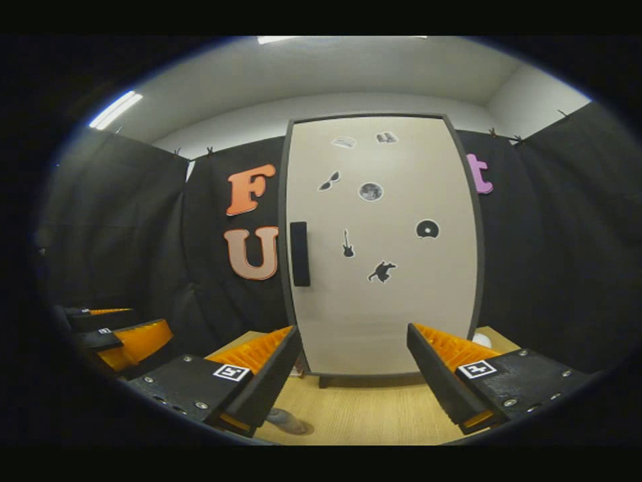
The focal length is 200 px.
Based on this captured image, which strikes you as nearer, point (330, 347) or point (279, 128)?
point (330, 347)

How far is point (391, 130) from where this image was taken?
0.306 metres

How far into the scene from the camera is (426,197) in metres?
0.287

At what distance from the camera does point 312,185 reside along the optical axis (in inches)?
12.98

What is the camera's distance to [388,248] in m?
0.297

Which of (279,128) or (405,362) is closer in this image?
(405,362)

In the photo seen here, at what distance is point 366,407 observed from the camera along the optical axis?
0.861 feet

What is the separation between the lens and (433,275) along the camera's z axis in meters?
0.278

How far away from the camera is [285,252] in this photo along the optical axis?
33.1 centimetres

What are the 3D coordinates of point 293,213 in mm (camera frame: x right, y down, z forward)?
(-47, -51, 334)

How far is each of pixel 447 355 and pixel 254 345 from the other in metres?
0.117

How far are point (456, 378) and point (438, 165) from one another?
1.156ft

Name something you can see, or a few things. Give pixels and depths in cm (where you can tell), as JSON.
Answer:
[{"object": "black handle", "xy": [299, 253], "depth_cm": 31.8}, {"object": "small grey bottle", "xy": [281, 419]}, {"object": "cabinet", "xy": [384, 301], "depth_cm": 29.4}]

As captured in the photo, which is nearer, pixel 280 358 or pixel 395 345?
pixel 280 358

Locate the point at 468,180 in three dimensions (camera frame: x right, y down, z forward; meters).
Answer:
(0.251, -0.131, 0.267)

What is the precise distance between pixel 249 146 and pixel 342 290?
87.3cm

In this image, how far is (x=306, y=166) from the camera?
33.4 cm

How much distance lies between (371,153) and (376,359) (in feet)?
1.352
